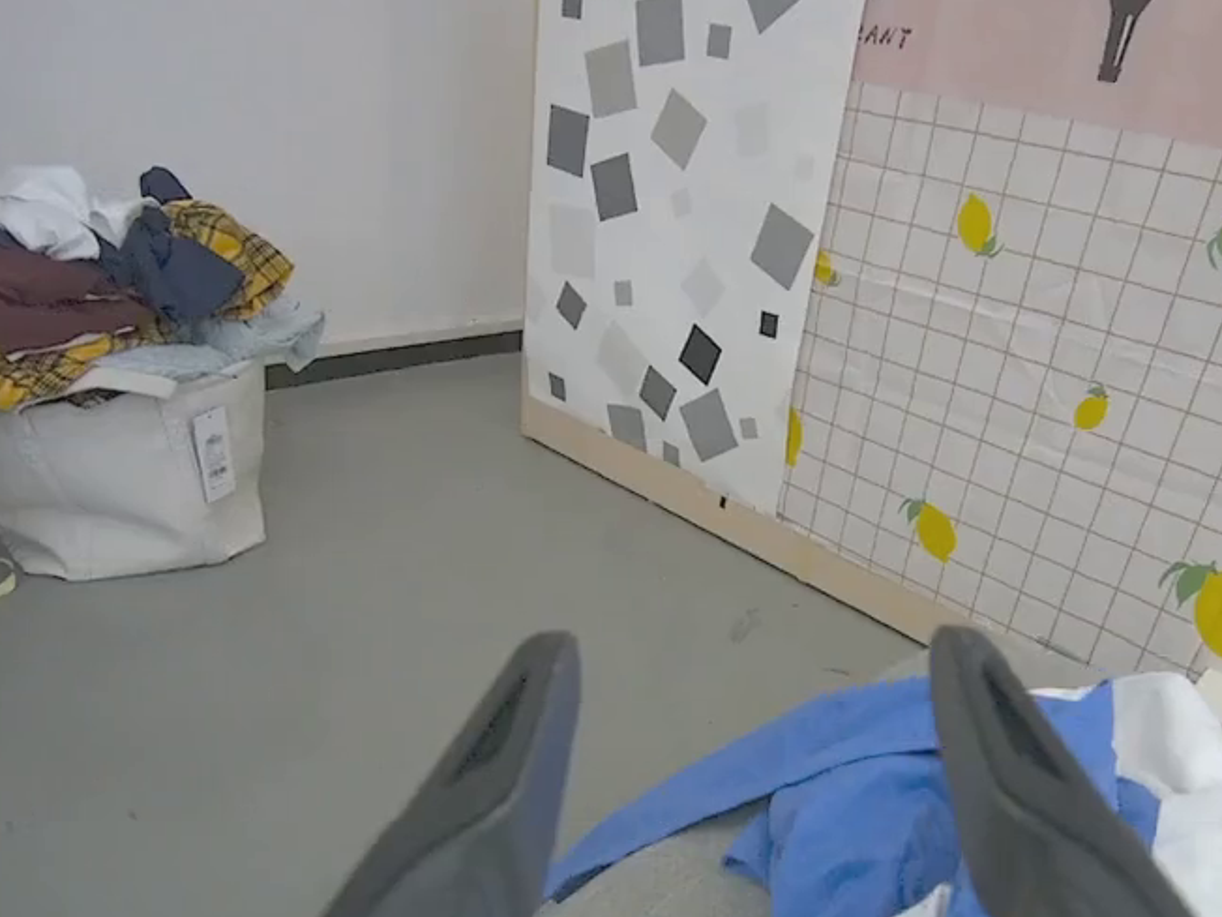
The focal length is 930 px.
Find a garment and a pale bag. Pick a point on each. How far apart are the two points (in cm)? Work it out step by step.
Garment: at (42, 300), depth ≈ 97.0 cm
Pale bag: at (109, 482), depth ≈ 110.0 cm
Difference in the image plane ≈ 18.0 cm
Depth difference = 110.0 − 97.0 = 13.0 cm
Straight-line distance = √(difference in the image plane² + depth difference²) = √(18.0² + 13.0²) = 22.2 cm
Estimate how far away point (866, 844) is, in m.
0.331
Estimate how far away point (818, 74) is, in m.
1.058
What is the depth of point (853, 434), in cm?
119.5
